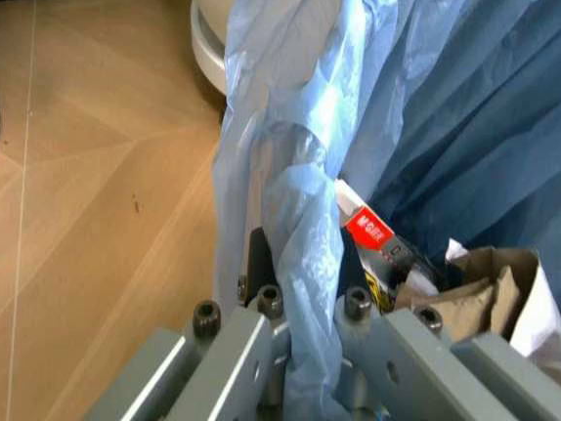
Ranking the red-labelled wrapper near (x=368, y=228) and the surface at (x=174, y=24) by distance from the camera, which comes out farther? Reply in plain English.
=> The surface at (x=174, y=24) is more distant.
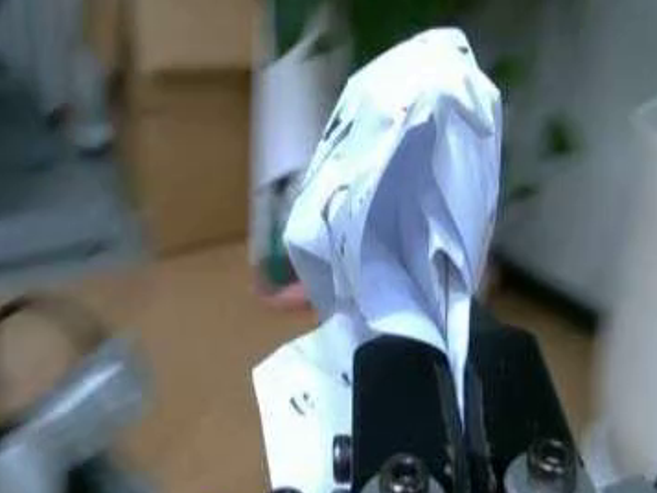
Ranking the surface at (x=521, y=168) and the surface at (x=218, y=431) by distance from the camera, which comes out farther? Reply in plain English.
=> The surface at (x=521, y=168) is more distant.
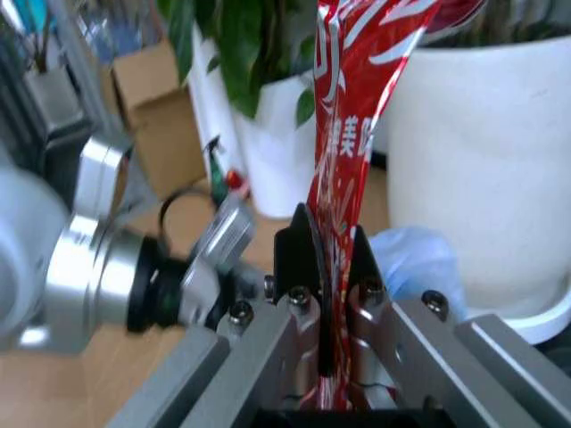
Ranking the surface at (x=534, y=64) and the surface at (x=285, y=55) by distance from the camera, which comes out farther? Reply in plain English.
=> The surface at (x=285, y=55) is more distant.
